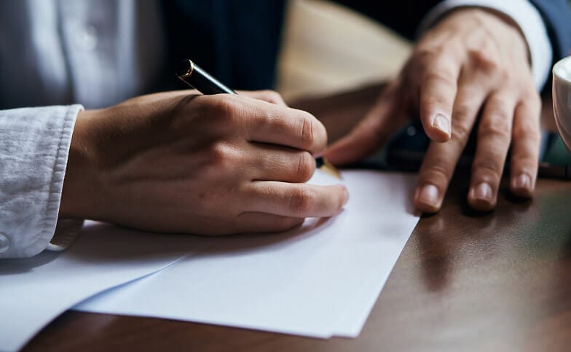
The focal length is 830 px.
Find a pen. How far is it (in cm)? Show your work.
Pixel: (220, 88)
Endpoints: (180, 65), (339, 176)
Apparent span = sqrt((339 - 180)^2 + (176 - 65)^2) = 194 px
Actual span ≈ 10.5 cm
Distance from the camera = focal length * actual span / apparent span = 830 * 10.5 / 194 = 44.9 cm
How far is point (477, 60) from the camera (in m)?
0.546
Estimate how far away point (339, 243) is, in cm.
43.1
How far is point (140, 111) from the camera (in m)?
0.452
